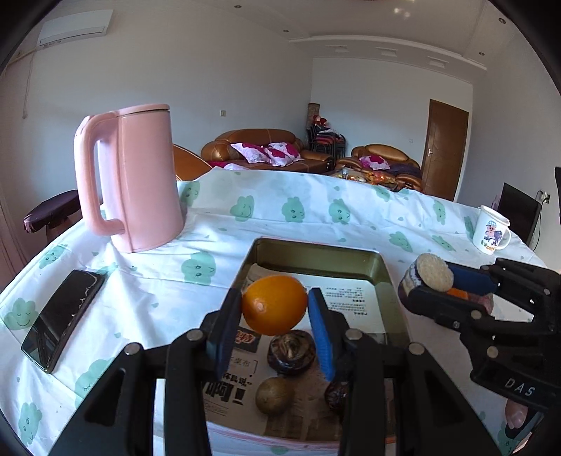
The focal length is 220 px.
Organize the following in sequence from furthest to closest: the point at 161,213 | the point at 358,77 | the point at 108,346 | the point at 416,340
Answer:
the point at 358,77 → the point at 161,213 → the point at 416,340 → the point at 108,346

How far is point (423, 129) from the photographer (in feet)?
9.831

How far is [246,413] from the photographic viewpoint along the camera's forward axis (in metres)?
0.115

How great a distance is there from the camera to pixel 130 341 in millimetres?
150

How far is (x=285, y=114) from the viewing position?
350.3cm

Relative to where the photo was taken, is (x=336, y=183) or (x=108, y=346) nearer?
(x=108, y=346)

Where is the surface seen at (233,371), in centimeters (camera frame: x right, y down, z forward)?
(-3.2, 10.2, 14.3)

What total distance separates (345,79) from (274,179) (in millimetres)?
4631

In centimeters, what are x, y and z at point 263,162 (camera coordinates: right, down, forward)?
(-13.1, -89.5, 237.8)

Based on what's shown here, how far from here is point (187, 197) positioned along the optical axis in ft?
1.297

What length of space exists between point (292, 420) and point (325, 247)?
7.05 inches

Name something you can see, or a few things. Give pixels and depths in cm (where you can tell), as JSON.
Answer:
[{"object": "pink kettle", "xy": [136, 175], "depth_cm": 24.2}, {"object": "dark fruit", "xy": [335, 395], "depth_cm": 11.6}, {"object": "small brown round fruit", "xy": [274, 395], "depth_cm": 11.2}, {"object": "black phone", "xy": [65, 314]}, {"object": "metal tray", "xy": [315, 247], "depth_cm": 24.0}, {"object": "dark mangosteen", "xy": [291, 353], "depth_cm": 14.3}]

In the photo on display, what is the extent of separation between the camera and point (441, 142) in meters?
2.883

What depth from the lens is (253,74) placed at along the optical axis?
257.3 cm

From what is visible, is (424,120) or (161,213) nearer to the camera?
(161,213)

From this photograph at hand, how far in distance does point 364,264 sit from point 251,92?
340.2cm

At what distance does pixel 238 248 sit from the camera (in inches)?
11.43

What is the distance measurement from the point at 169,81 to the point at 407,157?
12.827ft
